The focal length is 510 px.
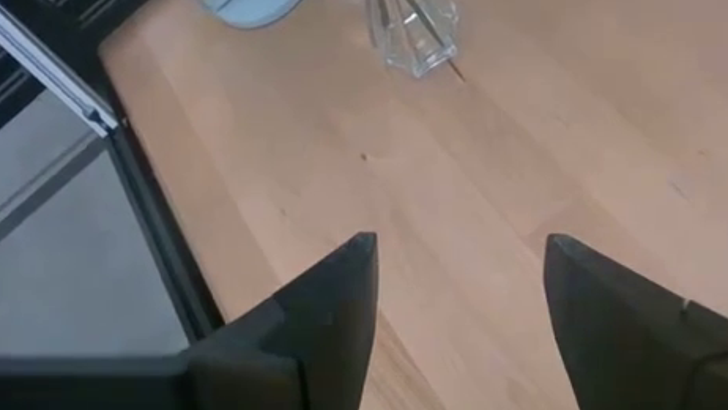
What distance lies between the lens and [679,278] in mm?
250

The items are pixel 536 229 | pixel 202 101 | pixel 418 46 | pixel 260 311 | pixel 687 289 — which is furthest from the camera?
pixel 202 101

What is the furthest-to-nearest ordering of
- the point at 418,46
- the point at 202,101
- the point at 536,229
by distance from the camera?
the point at 202,101 > the point at 418,46 > the point at 536,229

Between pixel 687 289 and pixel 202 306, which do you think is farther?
pixel 202 306

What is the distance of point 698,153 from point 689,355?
0.256 m

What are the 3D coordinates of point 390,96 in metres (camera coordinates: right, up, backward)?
(0.019, 0.076, -0.353)

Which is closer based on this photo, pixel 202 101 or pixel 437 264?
pixel 437 264

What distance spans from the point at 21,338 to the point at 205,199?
55.35 inches

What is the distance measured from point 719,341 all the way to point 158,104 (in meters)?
0.452

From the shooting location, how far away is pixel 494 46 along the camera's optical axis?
332 millimetres

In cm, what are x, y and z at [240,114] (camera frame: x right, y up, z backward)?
(-9.6, 7.1, -40.3)

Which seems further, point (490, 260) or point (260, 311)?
point (490, 260)

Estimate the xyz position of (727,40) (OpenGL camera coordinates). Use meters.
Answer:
(0.213, 0.096, -0.271)

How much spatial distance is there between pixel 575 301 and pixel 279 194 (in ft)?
0.979

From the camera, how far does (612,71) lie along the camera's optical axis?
0.294m

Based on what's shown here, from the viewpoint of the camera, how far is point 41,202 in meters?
1.618

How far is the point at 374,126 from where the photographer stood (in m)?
0.351

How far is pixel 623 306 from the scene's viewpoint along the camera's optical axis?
71 millimetres

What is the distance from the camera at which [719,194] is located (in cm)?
25.3

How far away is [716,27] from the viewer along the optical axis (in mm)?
275

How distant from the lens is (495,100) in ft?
1.051

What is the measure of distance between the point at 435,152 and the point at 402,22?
10.9 centimetres

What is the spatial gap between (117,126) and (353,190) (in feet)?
0.767
